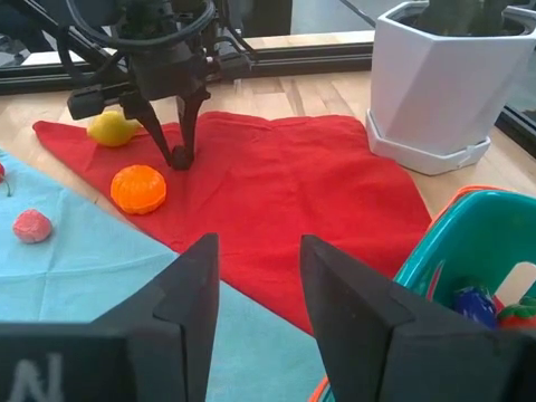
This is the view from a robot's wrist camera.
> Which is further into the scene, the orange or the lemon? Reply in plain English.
The lemon is further.
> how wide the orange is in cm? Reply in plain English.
Approximately 5.3 cm.
